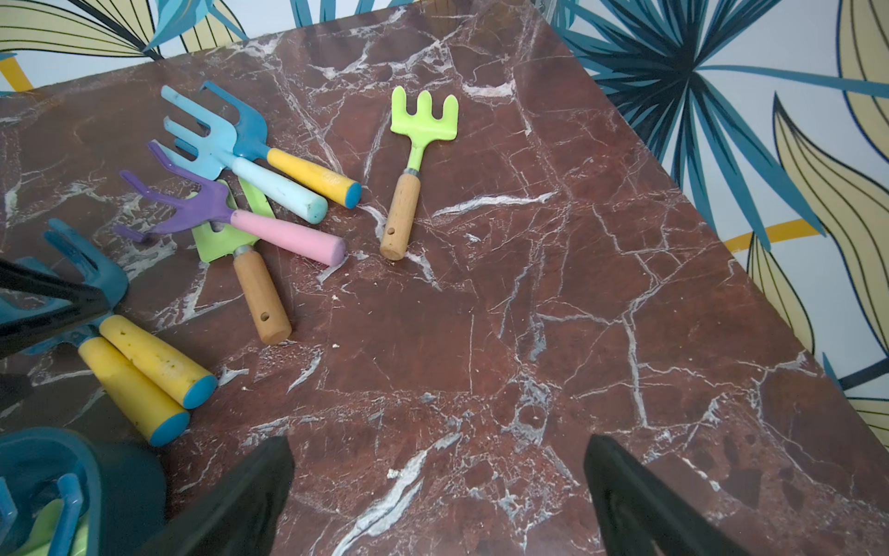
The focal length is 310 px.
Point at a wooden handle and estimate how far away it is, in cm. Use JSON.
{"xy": [396, 232], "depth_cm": 27.6}
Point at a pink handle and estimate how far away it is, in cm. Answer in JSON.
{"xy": [307, 242], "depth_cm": 27.4}
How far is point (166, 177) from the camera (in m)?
0.33
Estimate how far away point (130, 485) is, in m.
0.19
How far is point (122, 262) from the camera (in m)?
0.29
